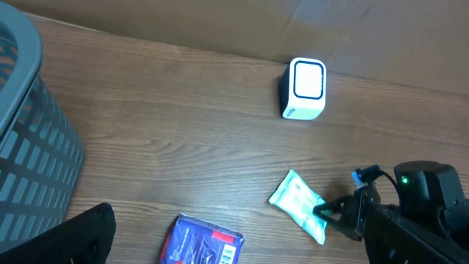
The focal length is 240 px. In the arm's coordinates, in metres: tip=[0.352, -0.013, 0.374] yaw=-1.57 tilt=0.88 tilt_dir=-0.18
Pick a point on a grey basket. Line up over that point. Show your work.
Grey basket: at (41, 146)
Spot straight below the gripper: (190, 230)
Error right in the image: about -0.192 m
Error up in the image: about 0.089 m
Image right, in the arm's axes = (cos(yaw), sin(yaw)) = (cos(-1.57), sin(-1.57)) = (0.001, -1.000)
Image up, in the arm's axes = (-sin(yaw), cos(yaw)) = (1.000, 0.001)
Move = error right * image right + error up * image up = -0.192 * (0.001, -1.000) + 0.089 * (1.000, 0.001) = (0.089, 0.192) m
New position = tip + move = (0.352, -0.013) + (0.089, 0.192) = (0.441, 0.179) m
Distance to move = sqrt(0.089^2 + 0.192^2) = 0.212 m
Lined up already (within 0.02 m)? 0.212 >= 0.02, so no
